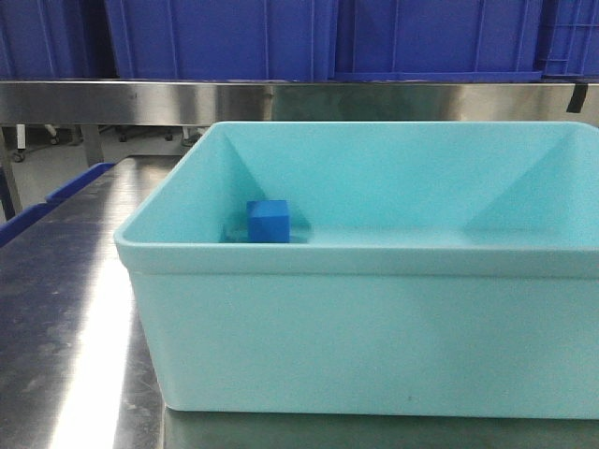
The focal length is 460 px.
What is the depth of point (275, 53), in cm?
68.3
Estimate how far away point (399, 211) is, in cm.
42.7
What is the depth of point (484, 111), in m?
0.62
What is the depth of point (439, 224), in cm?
43.0
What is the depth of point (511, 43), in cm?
76.4
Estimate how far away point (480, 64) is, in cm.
77.6
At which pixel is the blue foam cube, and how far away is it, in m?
(269, 221), 0.378 m
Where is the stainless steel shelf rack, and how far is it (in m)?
(102, 104), 0.646 m
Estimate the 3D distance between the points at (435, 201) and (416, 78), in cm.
41.7
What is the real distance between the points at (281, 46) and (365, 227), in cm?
37.4
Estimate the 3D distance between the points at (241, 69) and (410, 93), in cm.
25.5
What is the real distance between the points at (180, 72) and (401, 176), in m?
0.44
